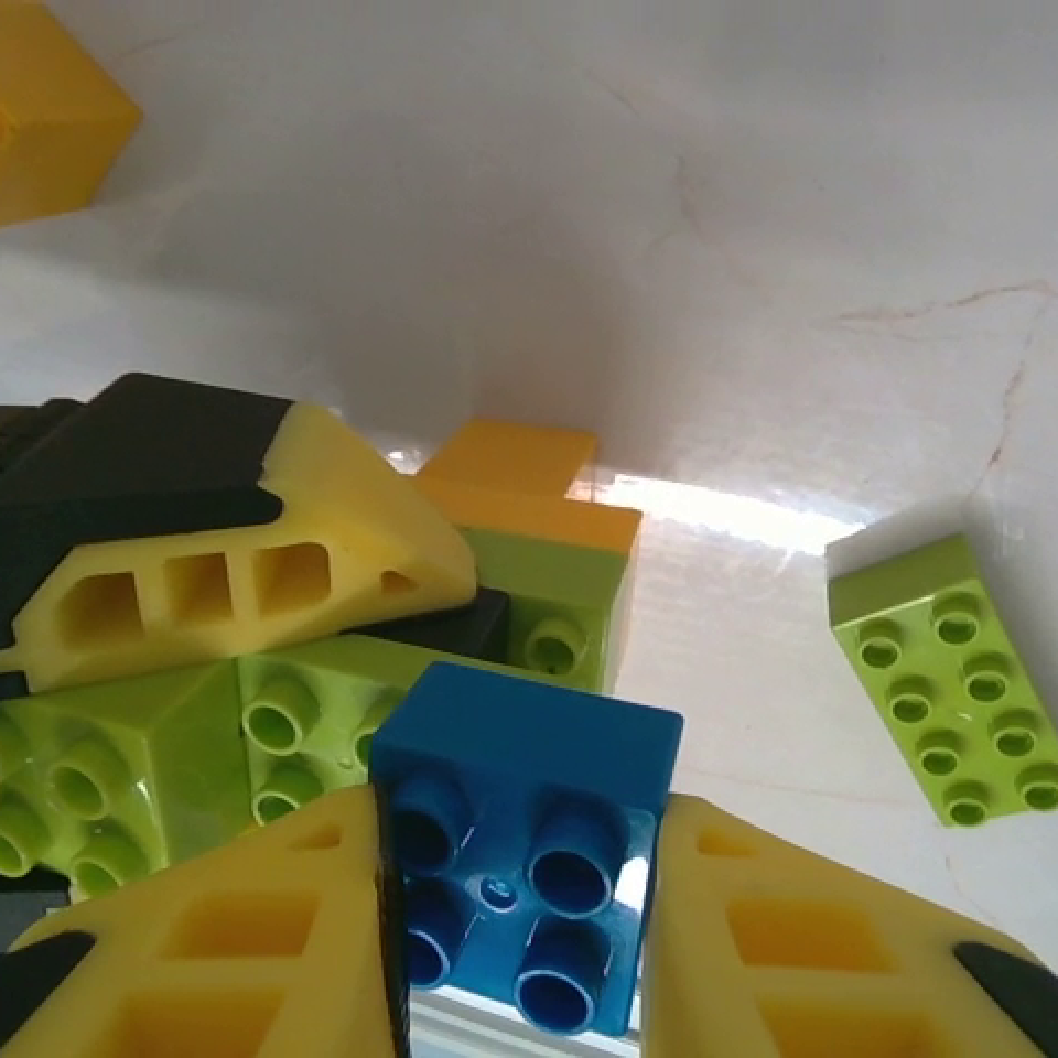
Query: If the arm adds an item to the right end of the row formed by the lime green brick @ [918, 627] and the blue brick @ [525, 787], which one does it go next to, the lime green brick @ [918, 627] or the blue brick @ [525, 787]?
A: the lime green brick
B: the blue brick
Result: A: the lime green brick
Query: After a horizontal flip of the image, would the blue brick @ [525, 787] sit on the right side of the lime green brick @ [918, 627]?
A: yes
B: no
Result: A: yes
